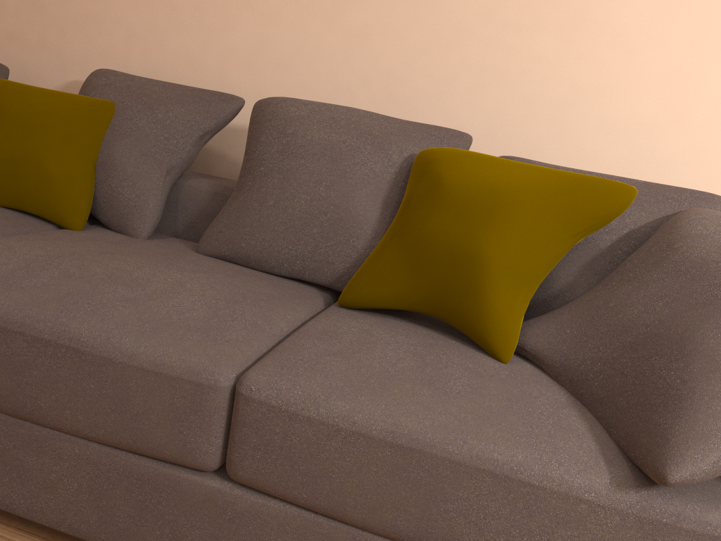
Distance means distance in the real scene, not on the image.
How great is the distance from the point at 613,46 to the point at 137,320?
190cm

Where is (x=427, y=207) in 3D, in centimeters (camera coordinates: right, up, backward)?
(18, 17, -167)

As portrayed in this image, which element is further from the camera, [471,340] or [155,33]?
[155,33]

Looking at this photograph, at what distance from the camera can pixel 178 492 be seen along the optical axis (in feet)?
4.32

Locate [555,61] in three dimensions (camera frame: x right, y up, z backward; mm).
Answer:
(724, 774, -2314)

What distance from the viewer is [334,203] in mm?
1870

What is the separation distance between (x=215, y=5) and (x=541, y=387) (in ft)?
6.84

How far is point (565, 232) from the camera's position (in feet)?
5.05

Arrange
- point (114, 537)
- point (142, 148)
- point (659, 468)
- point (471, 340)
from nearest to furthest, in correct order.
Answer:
point (659, 468)
point (114, 537)
point (471, 340)
point (142, 148)

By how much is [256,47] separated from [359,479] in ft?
6.47

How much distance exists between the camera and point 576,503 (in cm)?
110

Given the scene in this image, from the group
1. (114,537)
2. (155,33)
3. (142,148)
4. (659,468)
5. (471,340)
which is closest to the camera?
(659,468)

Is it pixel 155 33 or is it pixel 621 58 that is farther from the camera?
pixel 155 33

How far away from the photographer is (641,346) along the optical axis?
1.26 meters

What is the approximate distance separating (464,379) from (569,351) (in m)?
0.26

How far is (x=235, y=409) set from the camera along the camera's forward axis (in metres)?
1.25

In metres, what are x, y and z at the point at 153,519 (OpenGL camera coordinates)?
(-0.45, -0.54, -1.35)

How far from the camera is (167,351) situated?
128 cm

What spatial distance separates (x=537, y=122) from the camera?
2.37 metres

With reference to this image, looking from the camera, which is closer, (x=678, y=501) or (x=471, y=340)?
(x=678, y=501)

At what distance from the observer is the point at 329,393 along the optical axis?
1224mm

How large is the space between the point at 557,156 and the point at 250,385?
5.36 feet

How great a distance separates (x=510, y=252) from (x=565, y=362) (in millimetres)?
290
